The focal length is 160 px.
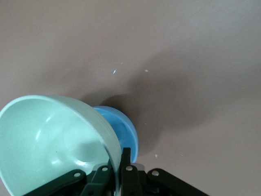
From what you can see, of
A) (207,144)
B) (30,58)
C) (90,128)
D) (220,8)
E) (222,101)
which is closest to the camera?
(90,128)

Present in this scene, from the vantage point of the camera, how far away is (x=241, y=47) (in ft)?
0.733

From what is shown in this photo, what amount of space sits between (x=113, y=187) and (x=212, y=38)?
0.765 ft

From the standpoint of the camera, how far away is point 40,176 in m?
0.171

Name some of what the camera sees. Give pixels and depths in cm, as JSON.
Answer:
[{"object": "green bowl", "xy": [49, 138], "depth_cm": 18.1}, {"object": "blue bowl", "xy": [124, 129], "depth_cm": 25.7}]

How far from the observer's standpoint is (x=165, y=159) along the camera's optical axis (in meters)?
0.306

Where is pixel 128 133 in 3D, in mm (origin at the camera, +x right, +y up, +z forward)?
(-5, -56, 253)

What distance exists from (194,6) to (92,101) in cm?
23.4

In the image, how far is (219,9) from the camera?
0.716 feet

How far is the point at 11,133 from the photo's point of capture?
15.3cm

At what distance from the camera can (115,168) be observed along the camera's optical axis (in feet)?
0.398

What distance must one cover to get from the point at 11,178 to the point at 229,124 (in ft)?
0.979

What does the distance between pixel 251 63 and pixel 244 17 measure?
6.4cm

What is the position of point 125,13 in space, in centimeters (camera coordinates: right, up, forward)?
(-0.9, 13.8, 25.4)

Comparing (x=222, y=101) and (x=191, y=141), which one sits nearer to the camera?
(x=222, y=101)

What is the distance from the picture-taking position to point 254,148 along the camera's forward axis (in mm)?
255

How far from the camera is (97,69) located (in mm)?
293

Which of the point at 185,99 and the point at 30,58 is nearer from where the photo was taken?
the point at 185,99
